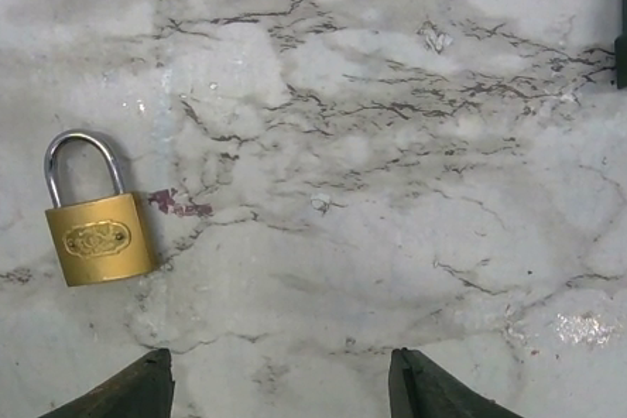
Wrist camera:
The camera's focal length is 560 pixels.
what length is the brass padlock
[A] 0.09 meters
[B] 0.06 meters
[C] 0.21 meters
[D] 0.14 meters
[B] 0.06 meters

Estimate how far from the lens the brass padlock is.
[A] 0.48 meters
[B] 0.21 meters
[C] 0.14 meters
[D] 0.32 meters
[B] 0.21 meters

